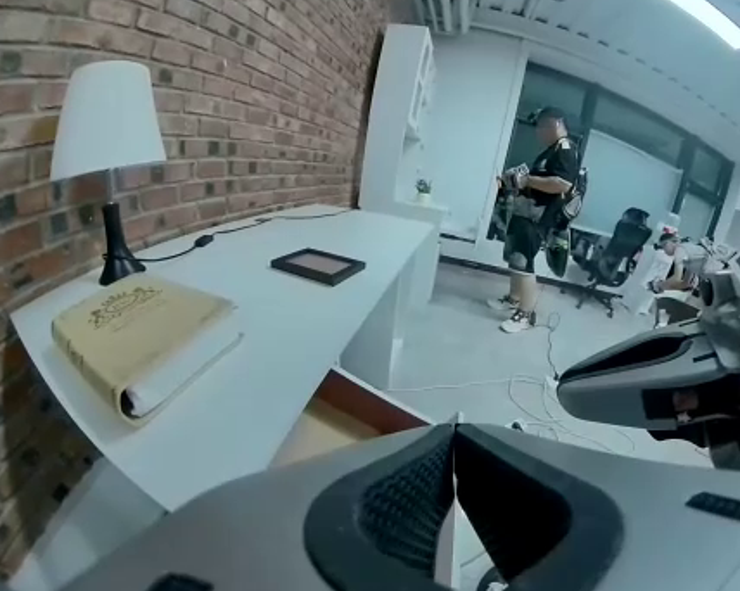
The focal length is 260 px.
Which sits closer to the camera, the surface at (548, 332) or the surface at (649, 419), in this frame? surface at (649, 419)
Who's farther from the camera here, the surface at (372, 305) or the surface at (529, 408)? surface at (529, 408)
Estimate the camera's range to the surface at (557, 294). Give it in metres. 2.49
